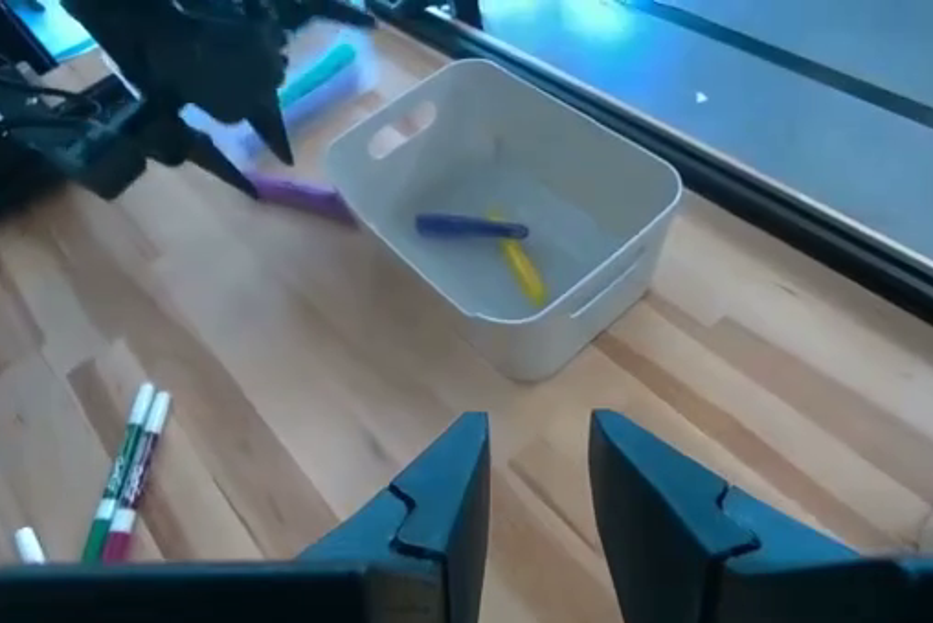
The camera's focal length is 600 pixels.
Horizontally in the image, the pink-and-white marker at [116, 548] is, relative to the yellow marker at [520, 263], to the left.
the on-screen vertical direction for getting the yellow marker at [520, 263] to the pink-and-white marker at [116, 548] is down
